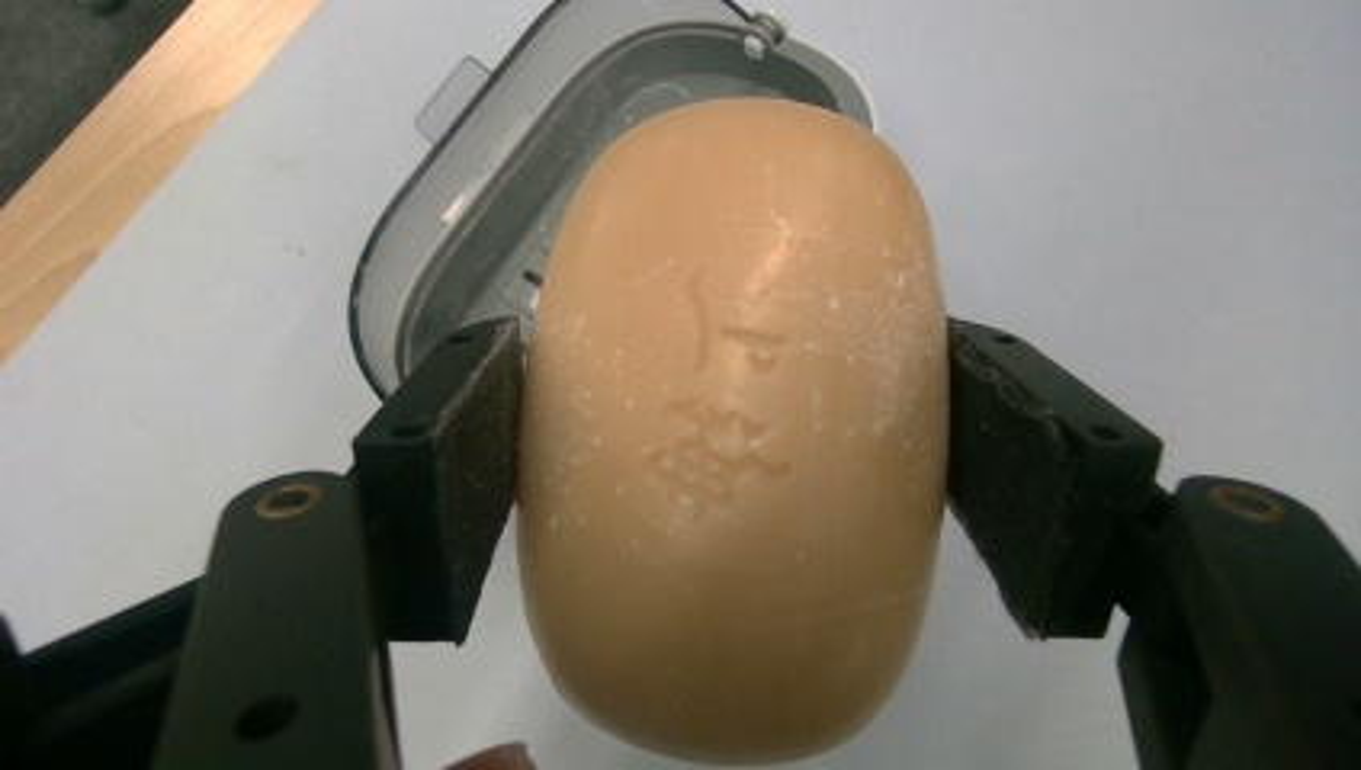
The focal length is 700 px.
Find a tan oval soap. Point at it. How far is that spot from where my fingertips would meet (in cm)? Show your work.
Where the fingertips would meet: at (711, 355), depth ≈ 10.8 cm
Tan oval soap: at (733, 412), depth ≈ 7.6 cm
Forward = object depth − fingertip depth = 7.6 − 10.8 = -3.2 cm
Right of the fingertips ≈ 0.1 cm
Down from the fingertips ≈ 0.8 cm
Distance = √(forward² + right² + down²) = √((-3.2)² + 0.1² + 0.8²) = 3.3 cm
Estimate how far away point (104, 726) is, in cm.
6.3
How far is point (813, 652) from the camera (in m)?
0.079
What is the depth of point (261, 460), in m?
0.201
